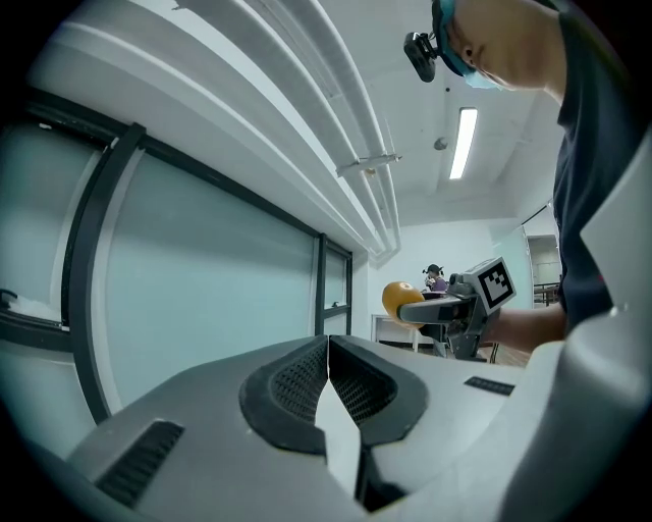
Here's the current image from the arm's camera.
Q: The surface at x=426, y=203 and the surface at x=210, y=305: which one is nearer to the camera?
A: The surface at x=210, y=305.
Q: Compute the depth difference, the surface at x=442, y=200 minus the surface at x=291, y=181. In meters, please.
A: 1.92 meters.
Q: What's the camera depth reading for the surface at x=373, y=279? In meters, please.
A: 2.71 meters.
Q: How far into the scene is the surface at x=441, y=320, counting from the camera? In meters, please.
A: 0.17 meters.
